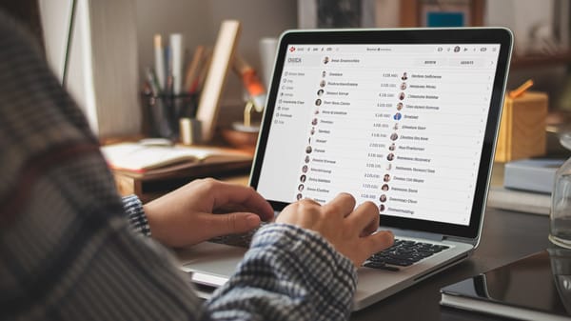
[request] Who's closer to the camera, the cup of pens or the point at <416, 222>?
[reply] point at <416, 222>
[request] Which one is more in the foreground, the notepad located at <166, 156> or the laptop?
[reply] laptop
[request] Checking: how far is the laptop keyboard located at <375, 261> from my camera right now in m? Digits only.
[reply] 1.22
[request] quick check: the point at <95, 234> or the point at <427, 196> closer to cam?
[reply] point at <95, 234>
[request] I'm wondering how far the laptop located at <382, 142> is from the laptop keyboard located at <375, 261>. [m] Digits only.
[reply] 0.17
